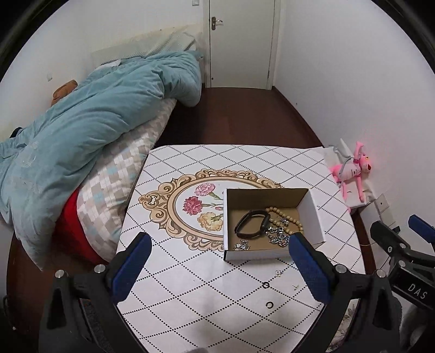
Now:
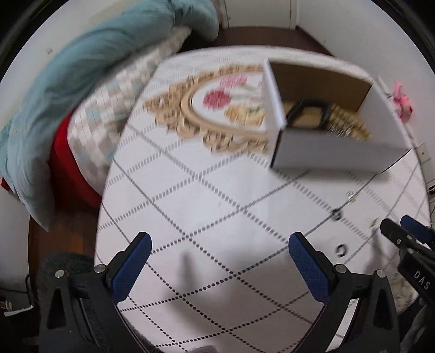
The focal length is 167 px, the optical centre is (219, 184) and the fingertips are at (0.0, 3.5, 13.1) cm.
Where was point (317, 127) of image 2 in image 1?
[257, 233]
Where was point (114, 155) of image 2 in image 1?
[119, 237]
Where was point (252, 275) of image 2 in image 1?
[214, 318]
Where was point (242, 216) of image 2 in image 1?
[207, 287]
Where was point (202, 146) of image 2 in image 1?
[183, 243]
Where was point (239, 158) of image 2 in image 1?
[205, 253]
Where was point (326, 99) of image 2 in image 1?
[270, 204]
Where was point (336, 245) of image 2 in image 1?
[265, 302]
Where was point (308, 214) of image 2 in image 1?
[247, 285]
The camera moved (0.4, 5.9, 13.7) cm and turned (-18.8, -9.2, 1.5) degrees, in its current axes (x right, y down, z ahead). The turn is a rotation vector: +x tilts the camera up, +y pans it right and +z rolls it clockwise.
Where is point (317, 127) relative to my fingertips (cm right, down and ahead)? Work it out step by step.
Match in image 1: (257, 233)
Lens distortion: too large to triangulate
Depth ≈ 16.8 cm
Right of the camera ≈ 12.0 cm
Down from the camera ≈ -6.9 cm
From the fingertips = (right, down, depth) - fingertips = (12.0, -6.9, 16.8) - (0.0, 3.5, 13.1) = (12.0, -10.4, 3.7) cm
Between the fingers? no
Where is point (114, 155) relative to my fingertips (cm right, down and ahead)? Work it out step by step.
Match in image 1: (119, 237)
Lens distortion: too large to triangulate
Depth ≈ 22.6 cm
Right of the camera ≈ -16.7 cm
Down from the camera ≈ -4.7 cm
From the fingertips = (right, down, depth) - fingertips = (-16.7, -4.7, 22.6) - (0.0, 3.5, 13.1) = (-16.7, -8.2, 9.5) cm
Between the fingers? no
